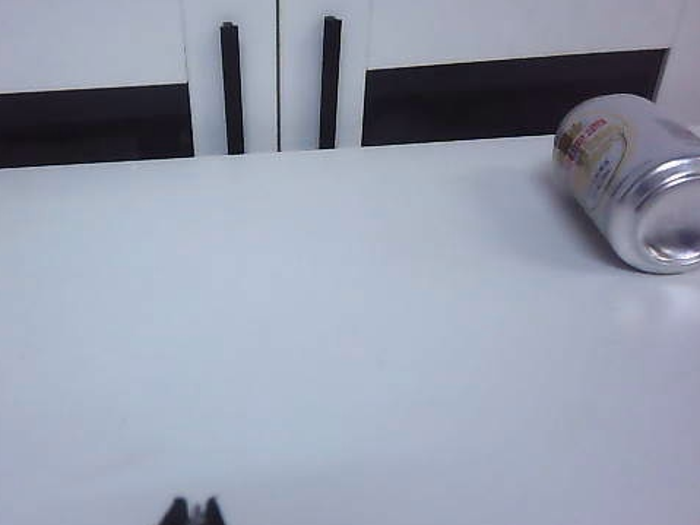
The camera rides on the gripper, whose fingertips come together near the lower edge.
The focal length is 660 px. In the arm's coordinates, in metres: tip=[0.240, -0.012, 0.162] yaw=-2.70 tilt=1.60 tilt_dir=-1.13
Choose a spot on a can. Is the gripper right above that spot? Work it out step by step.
Can: pixel (642, 186)
Spot straight below the gripper: below the picture
Error right in the picture ≈ 0.191 m
Error up in the picture ≈ 0.238 m
Picture right, in the arm's axes = (cos(yaw), sin(yaw)) = (cos(-2.70), sin(-2.70)) = (-0.904, -0.427)
Picture up, in the arm's axes = (-sin(yaw), cos(yaw)) = (0.427, -0.904)
Move = error right × picture right + error up × picture up = 0.191 × (-0.904, -0.427) + 0.238 × (0.427, -0.904) = (-0.071, -0.297) m
Target = tip + move = (0.240, -0.012) + (-0.071, -0.297) = (0.169, -0.309) m
Length of the move = √((-0.071)² + (-0.297)²) = 0.305 m
Lined up (within 0.02 m)? 0.305 ≥ 0.02, so no
